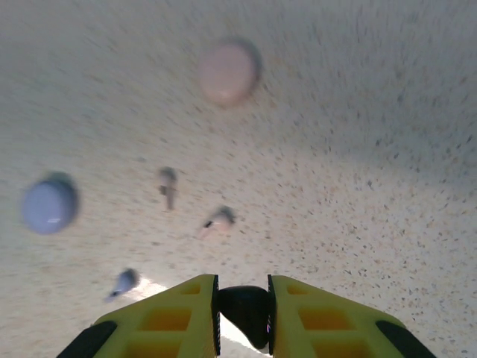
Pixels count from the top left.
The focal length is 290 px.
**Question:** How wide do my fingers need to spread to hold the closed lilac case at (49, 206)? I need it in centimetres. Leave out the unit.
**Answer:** 4.8

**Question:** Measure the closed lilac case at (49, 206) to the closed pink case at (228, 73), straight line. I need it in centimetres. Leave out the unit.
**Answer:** 19.4

